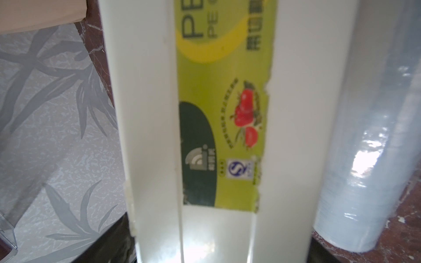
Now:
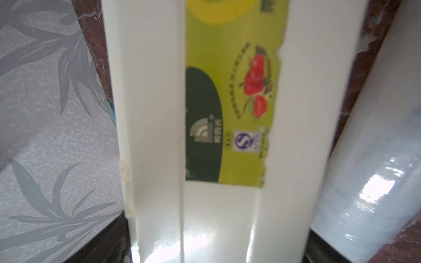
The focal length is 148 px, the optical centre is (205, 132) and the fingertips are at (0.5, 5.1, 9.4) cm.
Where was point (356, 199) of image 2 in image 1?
[345, 176]
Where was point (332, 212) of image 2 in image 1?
[328, 192]
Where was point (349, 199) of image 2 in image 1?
[339, 178]
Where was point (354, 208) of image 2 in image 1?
[345, 185]
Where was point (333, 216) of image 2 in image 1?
[330, 197]
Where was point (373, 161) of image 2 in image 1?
[356, 138]
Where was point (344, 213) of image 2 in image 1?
[338, 192]
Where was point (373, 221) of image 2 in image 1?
[366, 195]
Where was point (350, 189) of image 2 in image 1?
[338, 167]
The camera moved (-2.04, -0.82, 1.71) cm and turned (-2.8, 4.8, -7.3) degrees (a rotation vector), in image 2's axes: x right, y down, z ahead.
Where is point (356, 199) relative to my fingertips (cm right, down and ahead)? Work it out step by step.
Same point in image 1: (345, 176)
Lens distortion: small
Without the rotation = (345, 176) rotated by (2.8, -4.8, 7.3) degrees = (316, 181)
Parallax in x = 316 - 356 = -40 px
Pixels from centre = 316 - 205 = 111 px
Depth = (focal length * move right - pixels from centre * move ahead) / parallax = (148 * (-2.04) - 111 * 1.71) / (-40) = (-301.92 - 189.81) / (-40) = -491.73 / (-40) = 12.3 cm
Right of the camera ~ 12.6 cm
Down from the camera ~ 5.3 cm
From the fingertips = (right, down, depth) - fingertips = (12.6, 5.3, 12.3) - (0.5, 5.1, 9.4) = (12.1, 0.2, 2.9) cm
Would closing now pinch that exact spot? no
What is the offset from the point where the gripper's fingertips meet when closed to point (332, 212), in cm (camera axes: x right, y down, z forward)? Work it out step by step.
Same point in image 1: (328, 192)
Lens distortion: small
Without the rotation = (328, 192) rotated by (2.8, -4.8, 7.3) degrees = (299, 194)
Parallax in x = 299 - 332 = -33 px
Pixels from centre = 299 - 205 = 94 px
Depth = (focal length * move right - pixels from centre * move ahead) / parallax = (148 * (-2.04) - 94 * 1.71) / (-33) = (-301.92 - 160.74) / (-33) = -462.66 / (-33) = 14.0 cm
Right of the camera ~ 12.1 cm
Down from the camera ~ 7.1 cm
From the fingertips = (right, down, depth) - fingertips = (12.1, 7.1, 14.0) - (0.5, 5.1, 9.4) = (11.6, 2.0, 4.6) cm
Would closing now pinch that exact spot? no
